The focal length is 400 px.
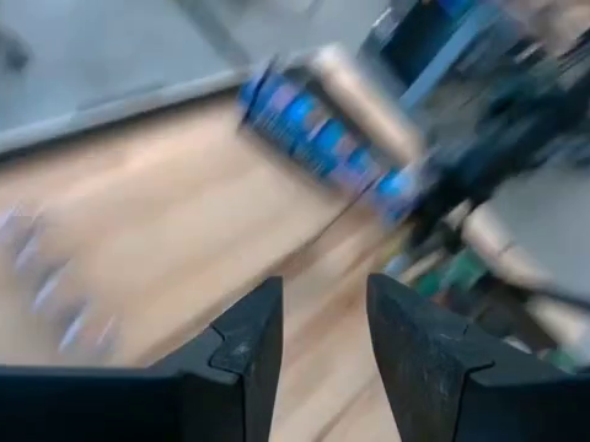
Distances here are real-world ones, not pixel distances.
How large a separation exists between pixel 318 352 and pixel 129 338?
0.241 meters

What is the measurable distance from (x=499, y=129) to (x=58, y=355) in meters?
0.515

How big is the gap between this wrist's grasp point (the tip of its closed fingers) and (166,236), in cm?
38.9

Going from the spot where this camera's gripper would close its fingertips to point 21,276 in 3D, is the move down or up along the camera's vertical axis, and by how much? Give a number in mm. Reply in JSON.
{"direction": "down", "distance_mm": 35}

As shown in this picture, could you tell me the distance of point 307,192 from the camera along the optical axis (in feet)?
2.134

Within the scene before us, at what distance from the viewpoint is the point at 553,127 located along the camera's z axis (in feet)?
1.516

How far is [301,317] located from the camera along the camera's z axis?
536mm

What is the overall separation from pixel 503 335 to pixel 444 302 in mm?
81

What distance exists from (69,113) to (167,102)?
1056 millimetres

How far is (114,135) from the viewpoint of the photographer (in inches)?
21.81

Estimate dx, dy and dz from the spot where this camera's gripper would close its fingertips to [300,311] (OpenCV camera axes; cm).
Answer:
(0.0, 10.3, 43.1)

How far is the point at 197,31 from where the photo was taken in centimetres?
193.7

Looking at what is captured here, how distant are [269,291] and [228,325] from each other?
0.020 meters

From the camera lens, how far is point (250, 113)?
26.48 inches

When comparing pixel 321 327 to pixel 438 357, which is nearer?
pixel 438 357

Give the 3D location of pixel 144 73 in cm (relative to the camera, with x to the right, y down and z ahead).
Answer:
(-64.0, -62.9, 166.9)

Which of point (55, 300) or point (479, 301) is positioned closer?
point (55, 300)

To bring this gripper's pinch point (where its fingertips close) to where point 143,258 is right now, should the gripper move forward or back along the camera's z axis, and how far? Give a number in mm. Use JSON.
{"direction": "forward", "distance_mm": 331}

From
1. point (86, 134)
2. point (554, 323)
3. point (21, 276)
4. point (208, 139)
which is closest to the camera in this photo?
point (21, 276)

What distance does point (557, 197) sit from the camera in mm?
2580

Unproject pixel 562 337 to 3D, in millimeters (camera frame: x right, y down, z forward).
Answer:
(473, 206, 709)

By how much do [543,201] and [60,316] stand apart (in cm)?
275.1

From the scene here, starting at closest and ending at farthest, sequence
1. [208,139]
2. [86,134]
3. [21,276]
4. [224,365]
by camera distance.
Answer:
[224,365], [21,276], [86,134], [208,139]

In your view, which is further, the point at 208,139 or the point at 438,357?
the point at 208,139

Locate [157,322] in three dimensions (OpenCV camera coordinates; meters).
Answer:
(-0.145, 0.107, 0.414)

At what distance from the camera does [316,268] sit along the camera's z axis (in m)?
0.586

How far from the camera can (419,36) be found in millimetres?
2241
